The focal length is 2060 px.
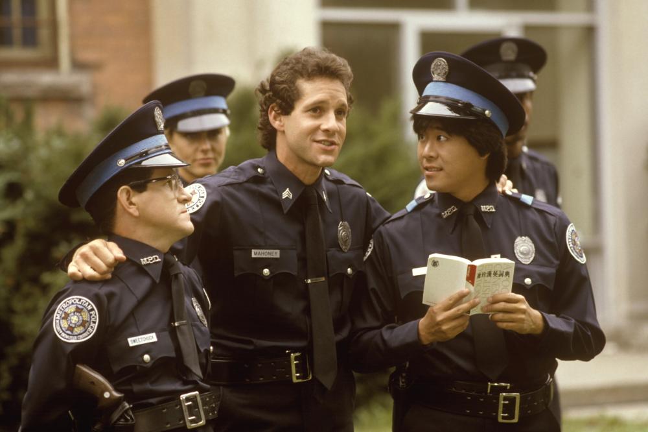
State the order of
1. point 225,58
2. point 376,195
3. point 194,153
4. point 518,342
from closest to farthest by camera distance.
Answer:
point 518,342 → point 194,153 → point 376,195 → point 225,58

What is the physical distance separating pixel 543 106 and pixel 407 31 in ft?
6.21

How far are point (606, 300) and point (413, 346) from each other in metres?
14.0

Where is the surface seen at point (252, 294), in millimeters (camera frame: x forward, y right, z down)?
(7395, -257, 280)

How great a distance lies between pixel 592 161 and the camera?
69.8 ft

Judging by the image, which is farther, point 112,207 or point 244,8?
point 244,8

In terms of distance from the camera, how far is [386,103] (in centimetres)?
1544

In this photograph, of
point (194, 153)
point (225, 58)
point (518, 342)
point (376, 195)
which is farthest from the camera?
point (225, 58)

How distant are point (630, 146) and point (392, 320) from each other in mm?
13488

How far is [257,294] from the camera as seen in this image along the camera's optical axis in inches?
291

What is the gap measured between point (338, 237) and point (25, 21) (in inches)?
456

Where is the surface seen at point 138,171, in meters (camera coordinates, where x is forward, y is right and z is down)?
(6.54, -0.59, -0.14)

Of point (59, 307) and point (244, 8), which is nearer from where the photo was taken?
point (59, 307)

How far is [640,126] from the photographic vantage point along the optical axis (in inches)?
811

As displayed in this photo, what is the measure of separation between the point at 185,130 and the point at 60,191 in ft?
10.7

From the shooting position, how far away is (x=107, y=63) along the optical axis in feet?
60.4

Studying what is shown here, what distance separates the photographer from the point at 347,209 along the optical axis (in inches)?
310

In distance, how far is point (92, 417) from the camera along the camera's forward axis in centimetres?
613

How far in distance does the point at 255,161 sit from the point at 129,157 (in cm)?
143

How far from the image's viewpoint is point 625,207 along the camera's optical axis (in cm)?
2061

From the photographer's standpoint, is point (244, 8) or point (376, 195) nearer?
point (376, 195)

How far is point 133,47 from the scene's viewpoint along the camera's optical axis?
728 inches

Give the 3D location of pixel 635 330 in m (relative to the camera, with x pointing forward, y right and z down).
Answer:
(20.22, 3.06, 1.12)
